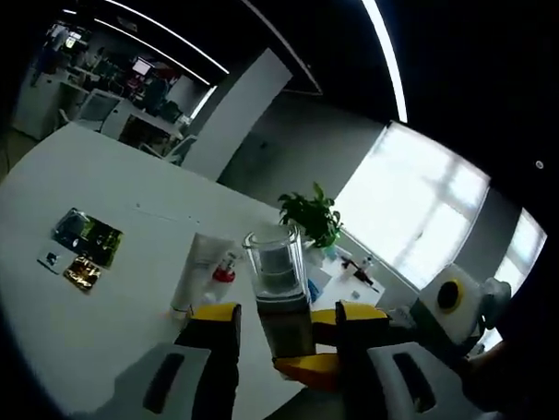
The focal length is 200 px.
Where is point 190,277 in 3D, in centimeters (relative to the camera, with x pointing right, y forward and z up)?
(-12.9, 24.9, -9.6)

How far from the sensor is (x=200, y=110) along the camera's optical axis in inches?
110.69

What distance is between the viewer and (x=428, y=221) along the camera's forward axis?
6.102 feet

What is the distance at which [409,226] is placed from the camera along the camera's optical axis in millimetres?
2000

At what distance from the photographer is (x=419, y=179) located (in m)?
2.025

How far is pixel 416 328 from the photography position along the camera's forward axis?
0.383 ft

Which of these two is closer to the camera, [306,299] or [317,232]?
[306,299]

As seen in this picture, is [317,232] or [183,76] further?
[183,76]

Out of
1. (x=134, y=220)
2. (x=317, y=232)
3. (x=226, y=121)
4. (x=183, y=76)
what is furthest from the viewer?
(x=183, y=76)

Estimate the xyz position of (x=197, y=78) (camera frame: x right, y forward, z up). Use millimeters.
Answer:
(-2538, 4585, 3979)

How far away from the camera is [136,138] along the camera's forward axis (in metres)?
2.697

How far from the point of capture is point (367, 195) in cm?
240.6

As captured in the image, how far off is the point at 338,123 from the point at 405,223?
6.234 feet

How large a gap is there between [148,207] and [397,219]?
2.463 m

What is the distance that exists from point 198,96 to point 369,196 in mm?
5661

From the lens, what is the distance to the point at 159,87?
306.1 centimetres

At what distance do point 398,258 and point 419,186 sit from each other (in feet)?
3.132
